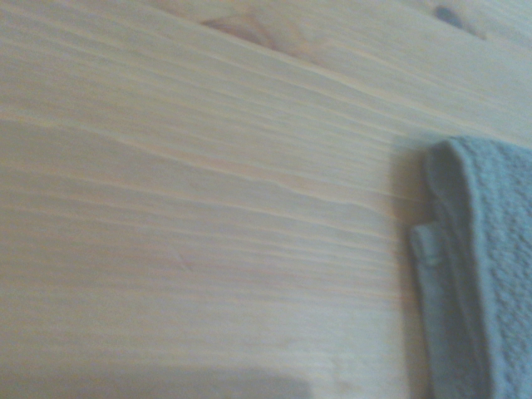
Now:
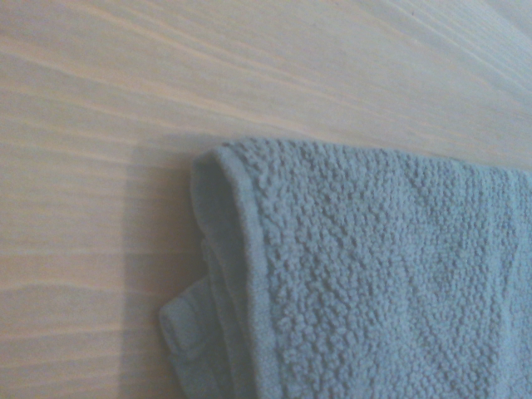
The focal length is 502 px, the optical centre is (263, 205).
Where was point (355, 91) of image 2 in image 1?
[528, 109]
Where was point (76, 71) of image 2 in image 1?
[364, 90]
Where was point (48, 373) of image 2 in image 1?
[360, 254]
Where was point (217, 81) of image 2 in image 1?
[436, 98]
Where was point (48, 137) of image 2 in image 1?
[354, 125]
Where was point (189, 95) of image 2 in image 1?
[421, 105]
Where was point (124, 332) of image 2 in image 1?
[394, 241]
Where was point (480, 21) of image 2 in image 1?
out of view
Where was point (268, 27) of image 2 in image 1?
[465, 64]
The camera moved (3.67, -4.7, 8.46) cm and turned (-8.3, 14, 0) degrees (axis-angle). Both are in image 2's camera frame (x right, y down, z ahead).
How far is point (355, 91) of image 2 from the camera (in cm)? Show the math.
Match in image 1: (528, 109)
Lens distortion: small
Without the rotation = (528, 109) rotated by (8.3, -14, 0) degrees = (393, 43)
Disparity in y = 43 - 91 = -48 px
Pixels from centre = 43 - 205 = -162 px
Depth = (focal length * move down - pixels from centre * move ahead) / disparity = (502 * (-4.7) - (-162) * 8.46) / (-48) = (-2359.4 - (-1370.52)) / (-48) = -988.88 / (-48) = 20.6 cm
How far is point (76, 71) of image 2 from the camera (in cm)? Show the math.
Match in image 1: (364, 90)
Lens distortion: small
Without the rotation = (364, 90) rotated by (8.3, -14, 0) degrees = (241, 13)
Disparity in x = 241 - 76 = 165 px
Pixels from centre = 241 - 263 = -22 px
Depth = (focal length * move right - pixels from centre * move ahead) / disparity = (502 * 3.67 - (-22) * 8.46) / 165 = (1842.34 - (-186.12)) / 165 = 2028.46 / 165 = 12.3 cm
